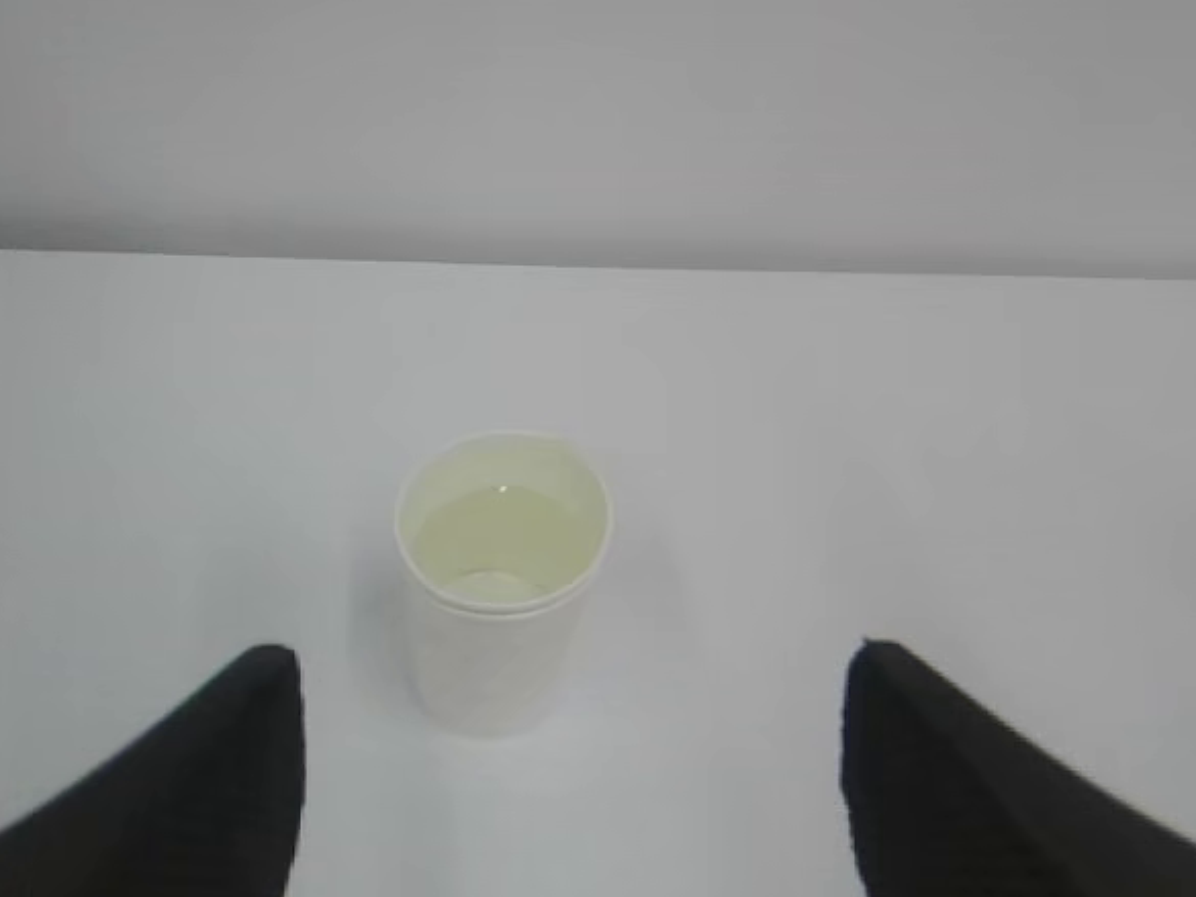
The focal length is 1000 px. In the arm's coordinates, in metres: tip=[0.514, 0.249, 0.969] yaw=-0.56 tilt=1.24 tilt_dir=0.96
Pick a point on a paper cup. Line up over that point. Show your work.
Paper cup: at (499, 581)
Spot straight below the gripper: below the picture
Offset right in the picture ≈ 0.002 m
Offset up in the picture ≈ 0.177 m
Picture right, in the arm's axes = (cos(yaw), sin(yaw)) = (cos(-0.56), sin(-0.56)) = (0.847, -0.531)
Picture up, in the arm's axes = (-sin(yaw), cos(yaw)) = (0.531, 0.847)
Move = offset right · picture right + offset up · picture up = 0.002 · (0.847, -0.531) + 0.177 · (0.531, 0.847) = (0.096, 0.149) m
Target = tip + move = (0.514, 0.249) + (0.096, 0.149) = (0.610, 0.398) m
Distance to move = √(0.096² + 0.149²) = 0.177 m
Already lined up (within 0.02 m)? 0.177 ≥ 0.02, so no
